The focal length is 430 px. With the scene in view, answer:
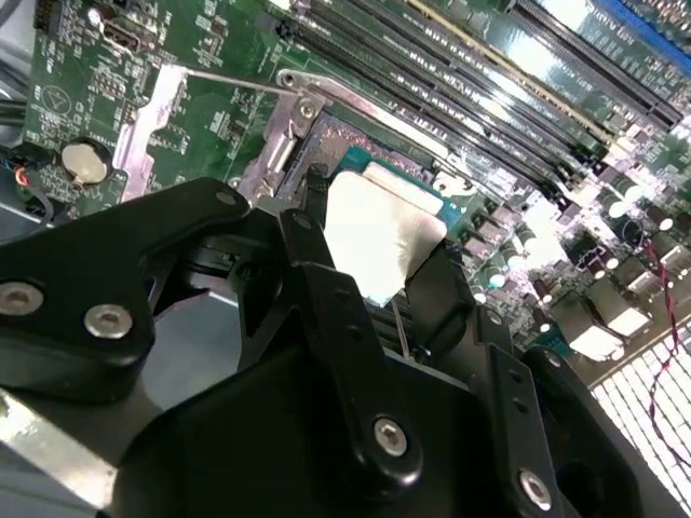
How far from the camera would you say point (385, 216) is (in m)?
0.144

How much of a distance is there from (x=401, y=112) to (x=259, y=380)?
145mm

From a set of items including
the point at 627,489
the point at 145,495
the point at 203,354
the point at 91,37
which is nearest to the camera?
the point at 145,495

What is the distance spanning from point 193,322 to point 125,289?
0.522 feet

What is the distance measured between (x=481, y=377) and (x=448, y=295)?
0.142 ft

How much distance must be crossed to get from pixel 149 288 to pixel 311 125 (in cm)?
11.7

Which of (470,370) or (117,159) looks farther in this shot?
(117,159)

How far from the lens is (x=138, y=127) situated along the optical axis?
0.443ft

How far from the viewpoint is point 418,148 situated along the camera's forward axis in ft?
0.628

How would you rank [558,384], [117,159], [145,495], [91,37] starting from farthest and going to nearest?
[91,37], [117,159], [558,384], [145,495]

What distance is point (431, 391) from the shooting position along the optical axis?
0.084 meters

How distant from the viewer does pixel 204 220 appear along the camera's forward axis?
92mm

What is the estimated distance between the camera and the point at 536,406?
0.281 ft

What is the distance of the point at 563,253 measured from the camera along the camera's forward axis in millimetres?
223

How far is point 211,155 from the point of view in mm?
198

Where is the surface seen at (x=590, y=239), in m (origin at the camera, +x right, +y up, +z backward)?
(0.124, 0.009, -0.214)

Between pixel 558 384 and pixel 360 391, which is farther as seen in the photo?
pixel 558 384

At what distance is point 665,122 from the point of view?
174 millimetres

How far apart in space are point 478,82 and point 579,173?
61 mm

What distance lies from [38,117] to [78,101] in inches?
0.86

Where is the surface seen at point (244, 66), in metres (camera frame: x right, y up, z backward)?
(-0.041, 0.078, -0.175)

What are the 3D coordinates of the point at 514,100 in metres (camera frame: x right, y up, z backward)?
(0.071, 0.065, -0.177)

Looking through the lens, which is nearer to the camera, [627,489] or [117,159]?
[627,489]
